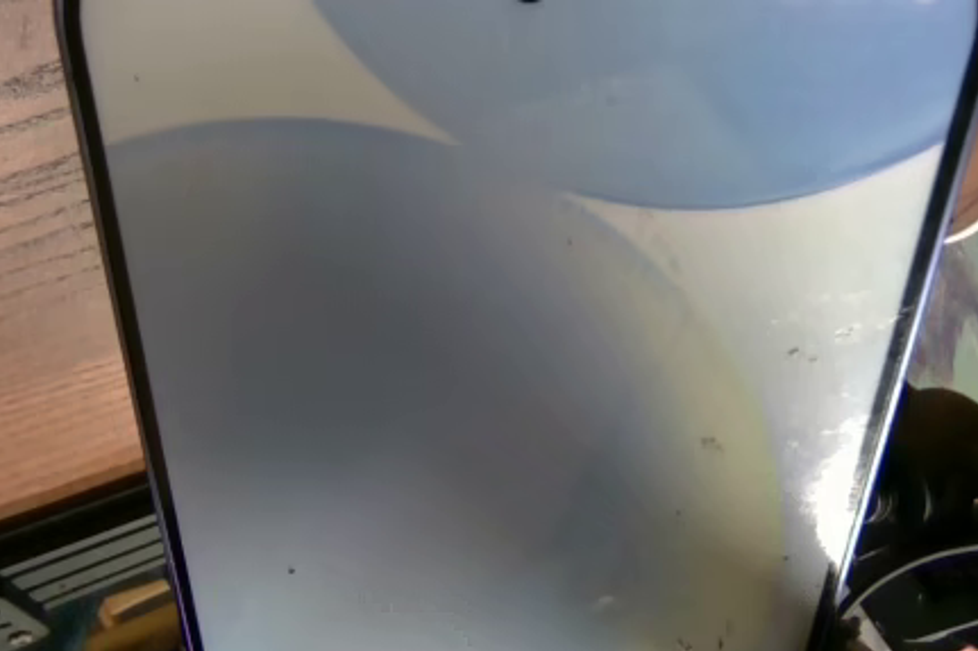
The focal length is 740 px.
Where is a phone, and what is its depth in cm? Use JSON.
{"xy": [520, 237], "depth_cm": 6.7}
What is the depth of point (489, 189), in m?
0.065
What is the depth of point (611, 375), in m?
0.073
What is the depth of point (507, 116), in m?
0.062
